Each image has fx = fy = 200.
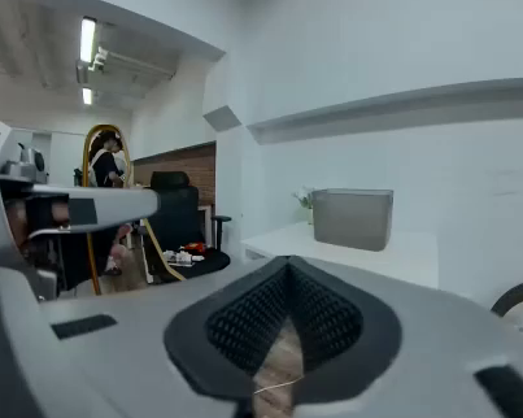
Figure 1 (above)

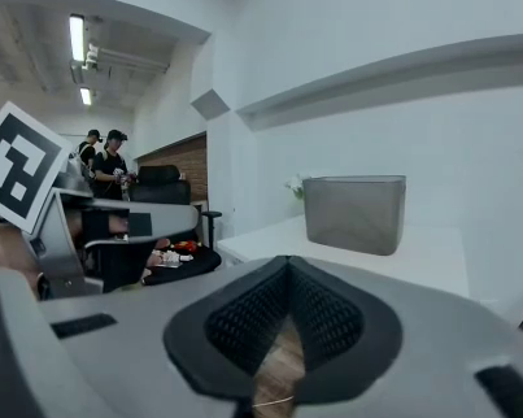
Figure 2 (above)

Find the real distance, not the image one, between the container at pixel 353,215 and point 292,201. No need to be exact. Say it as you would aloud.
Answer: Sixty-seven centimetres
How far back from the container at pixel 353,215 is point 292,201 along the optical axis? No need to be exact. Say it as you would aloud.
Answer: Sixty-six centimetres
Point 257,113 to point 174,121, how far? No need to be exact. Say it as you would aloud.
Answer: One hundred sixty-three centimetres
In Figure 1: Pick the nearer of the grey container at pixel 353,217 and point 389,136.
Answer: The grey container at pixel 353,217
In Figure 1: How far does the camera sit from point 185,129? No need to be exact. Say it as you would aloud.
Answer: Two hundred forty-two centimetres
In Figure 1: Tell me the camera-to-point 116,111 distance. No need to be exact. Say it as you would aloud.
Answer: Four hundred seventy-six centimetres
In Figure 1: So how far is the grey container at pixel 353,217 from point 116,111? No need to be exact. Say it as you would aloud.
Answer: Six hundred seventy-nine centimetres
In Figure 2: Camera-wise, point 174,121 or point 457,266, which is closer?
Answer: Point 457,266
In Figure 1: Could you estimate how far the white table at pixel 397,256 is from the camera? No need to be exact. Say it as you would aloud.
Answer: Sixty-six centimetres
